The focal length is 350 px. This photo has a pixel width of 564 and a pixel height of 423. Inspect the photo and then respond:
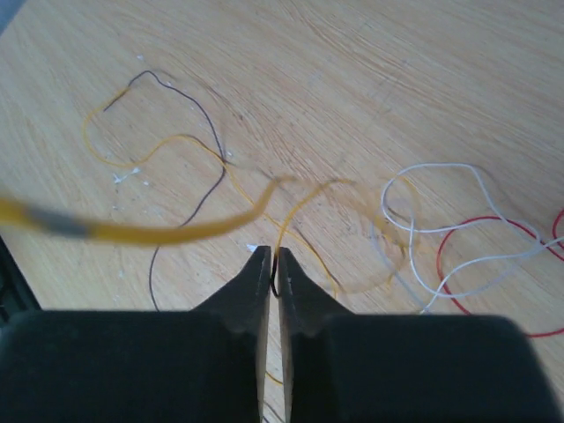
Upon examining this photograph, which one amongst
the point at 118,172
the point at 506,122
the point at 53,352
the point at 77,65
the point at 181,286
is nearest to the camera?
the point at 53,352

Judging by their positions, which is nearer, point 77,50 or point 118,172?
point 118,172

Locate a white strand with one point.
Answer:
(436,165)

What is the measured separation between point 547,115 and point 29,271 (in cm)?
58.5

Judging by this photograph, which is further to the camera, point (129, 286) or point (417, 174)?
point (129, 286)

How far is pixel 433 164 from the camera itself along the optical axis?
297 mm

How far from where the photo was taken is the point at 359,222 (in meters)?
0.309

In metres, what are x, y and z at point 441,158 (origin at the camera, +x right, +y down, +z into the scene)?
(0.135, -0.048, 0.296)

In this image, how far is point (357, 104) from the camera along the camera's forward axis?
330mm

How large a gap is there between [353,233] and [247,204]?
0.364 feet

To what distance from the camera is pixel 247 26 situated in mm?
391

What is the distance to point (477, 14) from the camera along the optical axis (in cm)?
30.6

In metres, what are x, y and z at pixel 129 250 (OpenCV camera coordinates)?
(-0.176, 0.042, 0.392)

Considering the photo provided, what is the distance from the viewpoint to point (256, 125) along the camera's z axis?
0.364m

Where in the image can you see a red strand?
(491, 218)

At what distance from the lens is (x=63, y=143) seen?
1.519 feet

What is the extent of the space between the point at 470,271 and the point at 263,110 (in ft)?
0.811

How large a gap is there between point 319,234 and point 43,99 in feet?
1.494

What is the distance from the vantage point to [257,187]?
0.350m
